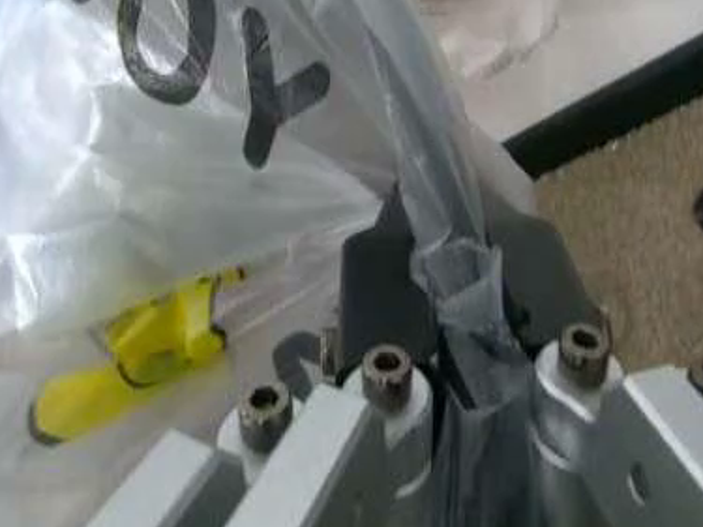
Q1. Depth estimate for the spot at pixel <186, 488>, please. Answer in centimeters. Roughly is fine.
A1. 7 centimeters

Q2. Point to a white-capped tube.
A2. This photo doesn't show any white-capped tube.

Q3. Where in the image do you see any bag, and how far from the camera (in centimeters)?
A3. <152, 111>, 13 centimeters

